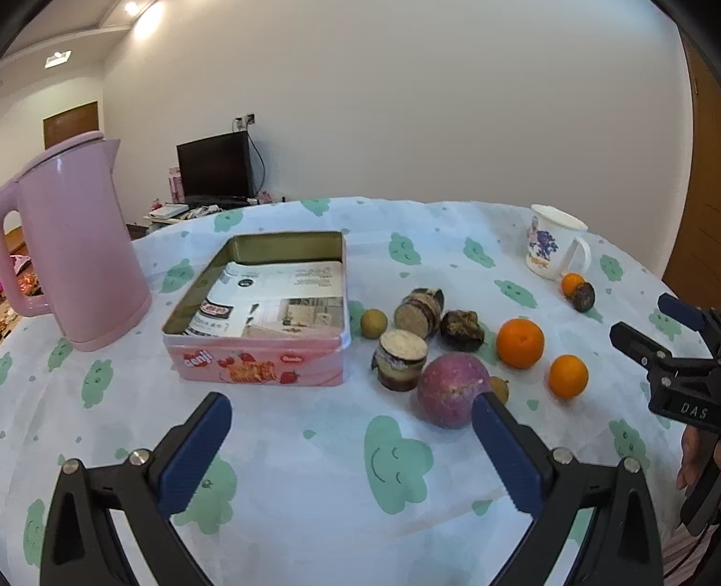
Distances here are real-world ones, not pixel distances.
The distance from the spot at pixel (330,184) to the spot at pixel (333,363) is 1502 mm.
Of the table near (311,462) and the tin near (259,320), the one nearer the lens is the table.
From where the picture was taken, the spot at pixel (330,184) is about 1541 mm away.
Comparing how far the spot at pixel (307,240) and the spot at pixel (333,363) are from the camera, the farther is the spot at pixel (307,240).
The spot at pixel (150,130) appears at a camera distance of 1915 mm.
The spot at pixel (515,204) sits 1198 mm from the camera.
Taking the spot at pixel (107,311) as the reference, the spot at pixel (363,264) is farther away by 159 mm.
